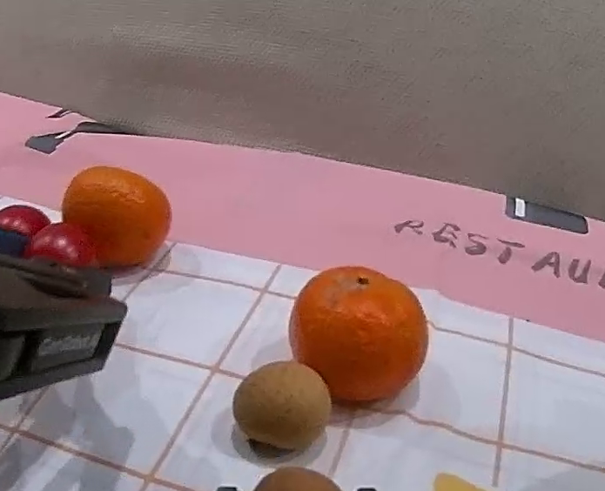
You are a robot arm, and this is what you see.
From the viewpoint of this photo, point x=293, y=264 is 27.1 centimetres away.
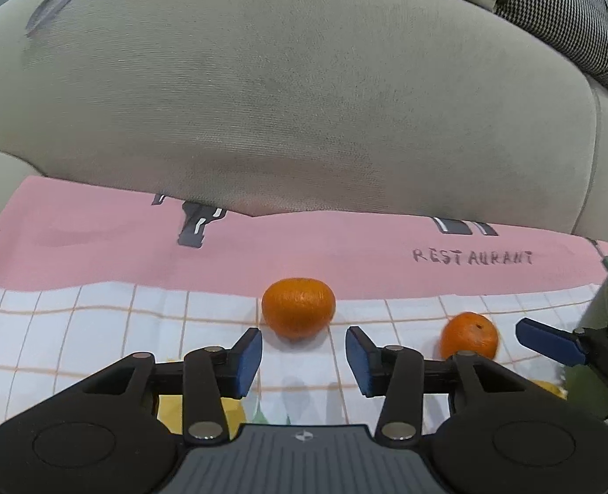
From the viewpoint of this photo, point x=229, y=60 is 26.7 centimetres away.
